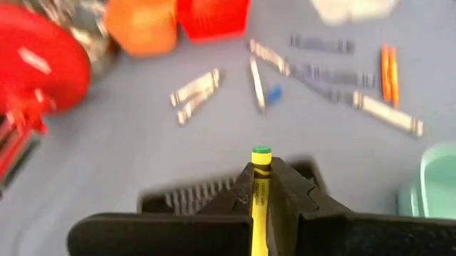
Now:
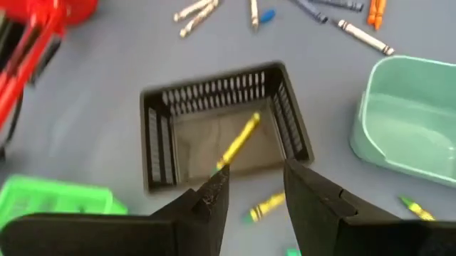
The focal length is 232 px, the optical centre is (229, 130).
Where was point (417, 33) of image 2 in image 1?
[442, 110]
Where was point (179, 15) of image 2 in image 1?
[178, 98]
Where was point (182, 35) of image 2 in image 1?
[180, 121]
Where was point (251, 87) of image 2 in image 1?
hidden
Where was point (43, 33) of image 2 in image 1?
[20, 132]
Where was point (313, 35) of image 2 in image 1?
[327, 115]
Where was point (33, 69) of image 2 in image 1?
out of view
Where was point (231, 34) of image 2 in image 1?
[236, 118]
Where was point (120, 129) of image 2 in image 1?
hidden
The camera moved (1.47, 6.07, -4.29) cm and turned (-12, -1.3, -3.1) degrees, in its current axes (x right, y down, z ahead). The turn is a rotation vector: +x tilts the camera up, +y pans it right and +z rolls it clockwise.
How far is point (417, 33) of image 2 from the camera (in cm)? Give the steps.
Same point in image 1: (442, 110)
Lens distortion: small
Without the rotation = (442, 110) rotated by (12, 1.3, 3.1) degrees = (462, 71)
Shift in x = 462 - 417 = 45 px
Pixels from centre = 462 - 229 = 233 px
Depth = (focal length × move right - pixels from centre × move ahead) / shift = (232 × 1.47 - 233 × (-4.29)) / 45 = (341.04 - (-999.57)) / 45 = 1340.61 / 45 = 29.8 cm
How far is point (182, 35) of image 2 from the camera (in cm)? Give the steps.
Same point in image 1: (180, 121)
Lens distortion: small
Without the rotation = (180, 121) rotated by (12, 1.3, 3.1) degrees = (186, 69)
Shift in y = 69 - 35 = 34 px
Pixels from centre = 69 - 130 = -61 px
Depth = (focal length × move down - pixels from centre × move ahead) / shift = (232 × 6.07 - (-61) × (-4.29)) / 34 = (1408.24 - 261.69) / 34 = 1146.55 / 34 = 33.7 cm
